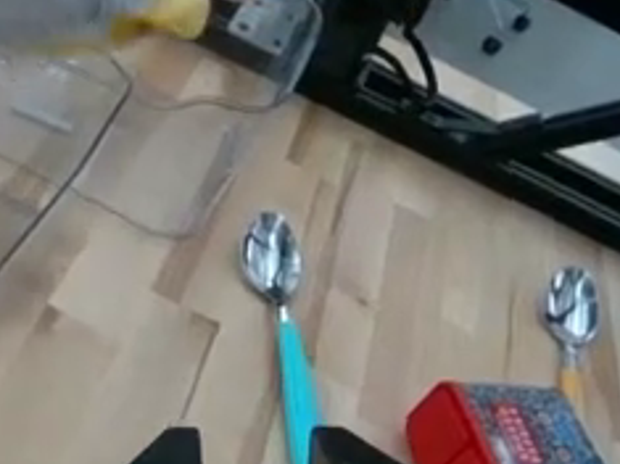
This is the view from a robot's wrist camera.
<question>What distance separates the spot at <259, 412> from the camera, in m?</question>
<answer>0.437m</answer>
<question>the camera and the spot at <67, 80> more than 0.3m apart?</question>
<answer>yes</answer>
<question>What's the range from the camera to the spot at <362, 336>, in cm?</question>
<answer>51.8cm</answer>
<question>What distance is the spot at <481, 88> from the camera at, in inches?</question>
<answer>33.6in</answer>
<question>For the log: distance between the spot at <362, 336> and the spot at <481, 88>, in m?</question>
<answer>0.410m</answer>
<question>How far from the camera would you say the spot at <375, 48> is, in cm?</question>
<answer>70.0cm</answer>
